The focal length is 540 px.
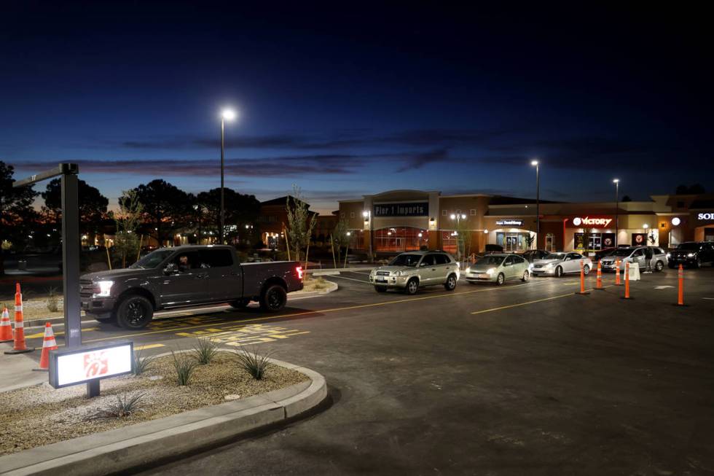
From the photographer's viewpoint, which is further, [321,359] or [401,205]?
[401,205]

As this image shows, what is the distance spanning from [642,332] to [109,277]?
492 inches

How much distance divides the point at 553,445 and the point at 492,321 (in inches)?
333

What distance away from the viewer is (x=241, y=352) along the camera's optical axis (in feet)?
32.2

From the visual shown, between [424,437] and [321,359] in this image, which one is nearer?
[424,437]

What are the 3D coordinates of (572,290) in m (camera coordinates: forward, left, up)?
(22.12, -8.78, -2.14)

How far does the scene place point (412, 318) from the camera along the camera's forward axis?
47.8ft

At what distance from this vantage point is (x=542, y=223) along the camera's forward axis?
5897cm

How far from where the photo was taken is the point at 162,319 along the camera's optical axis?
580 inches

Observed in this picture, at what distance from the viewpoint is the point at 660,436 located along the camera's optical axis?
5.86 meters

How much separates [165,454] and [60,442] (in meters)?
1.03

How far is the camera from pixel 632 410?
676cm

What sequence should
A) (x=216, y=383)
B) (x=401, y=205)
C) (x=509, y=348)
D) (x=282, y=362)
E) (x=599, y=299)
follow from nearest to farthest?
(x=216, y=383), (x=282, y=362), (x=509, y=348), (x=599, y=299), (x=401, y=205)

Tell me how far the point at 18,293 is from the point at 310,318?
683 centimetres

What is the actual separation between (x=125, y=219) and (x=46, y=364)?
1692cm

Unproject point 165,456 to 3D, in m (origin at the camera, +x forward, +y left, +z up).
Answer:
(5.38, 1.90, -2.17)

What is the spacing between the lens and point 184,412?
6.22 meters

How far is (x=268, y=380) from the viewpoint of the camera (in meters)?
7.57

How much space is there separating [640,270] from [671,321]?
65.2 ft

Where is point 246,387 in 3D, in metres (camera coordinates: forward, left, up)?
(7.24, 1.47, -1.99)

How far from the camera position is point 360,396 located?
24.1 ft

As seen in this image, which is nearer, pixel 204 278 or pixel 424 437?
pixel 424 437

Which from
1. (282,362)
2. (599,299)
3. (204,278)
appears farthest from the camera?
(599,299)
